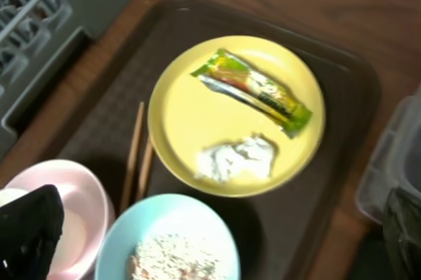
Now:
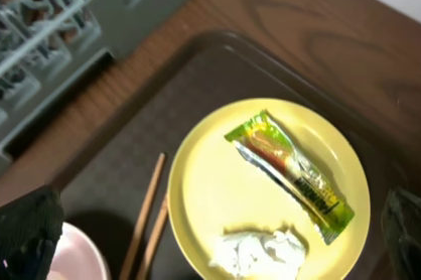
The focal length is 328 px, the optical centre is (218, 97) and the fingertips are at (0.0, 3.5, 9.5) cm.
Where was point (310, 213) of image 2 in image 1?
[273, 118]
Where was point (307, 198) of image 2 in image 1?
[268, 107]
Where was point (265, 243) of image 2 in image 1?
[237, 147]
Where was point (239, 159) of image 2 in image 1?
[206, 90]
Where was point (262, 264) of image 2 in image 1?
[237, 165]
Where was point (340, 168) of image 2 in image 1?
[294, 79]
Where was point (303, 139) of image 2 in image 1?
[258, 63]
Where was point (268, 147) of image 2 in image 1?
[230, 75]
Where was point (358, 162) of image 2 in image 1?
[308, 71]
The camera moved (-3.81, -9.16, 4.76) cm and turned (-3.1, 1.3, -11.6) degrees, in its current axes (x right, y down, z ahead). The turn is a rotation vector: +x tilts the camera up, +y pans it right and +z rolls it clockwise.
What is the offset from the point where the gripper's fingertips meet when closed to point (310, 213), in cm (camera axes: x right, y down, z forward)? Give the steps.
Match in image 1: (273, 118)
Lens distortion: small
With the camera's turn undone = (273, 118) rotated by (3.1, -1.3, 11.6) degrees = (262, 110)
Shift in y = 110 - 213 = -103 px
Pixels from centre = 110 - 97 = 13 px
Depth = (focal length * move down - pixels from centre * move ahead) / shift = (328 * (-9.16) - 13 * 4.76) / (-103) = (-3004.48 - 61.88) / (-103) = -3066.36 / (-103) = 29.8 cm
Right of the camera = (x - centre x) * depth / focal length = (310 - 218) * 29.8 / 328 = 8.4 cm
Down from the camera = (y - centre y) * depth / focal length = (213 - 97) * 29.8 / 328 = 10.5 cm
Offset = (right, down, depth) - fingertips = (8.4, 10.5, 29.8) - (0.0, 3.5, 9.5) = (8.4, 7.0, 20.3) cm
Is that point where the fingertips would close? no
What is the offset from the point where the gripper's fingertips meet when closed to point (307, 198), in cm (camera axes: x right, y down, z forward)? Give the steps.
Match in image 1: (268, 107)
Lens distortion: small
With the camera's turn undone = (268, 107) rotated by (3.1, -1.3, 11.6) degrees = (259, 98)
Shift in y = 98 - 198 = -100 px
Pixels from centre = 98 - 97 = 1 px
Depth = (focal length * move down - pixels from centre * move ahead) / shift = (328 * (-9.16) - 1 * 4.76) / (-100) = (-3004.48 - 4.76) / (-100) = -3009.24 / (-100) = 30.1 cm
Right of the camera ~ 8.2 cm
Down from the camera ~ 9.4 cm
Offset = (right, down, depth) - fingertips = (8.2, 9.4, 30.1) - (0.0, 3.5, 9.5) = (8.2, 5.9, 20.6) cm
Is that point where the fingertips would close? no
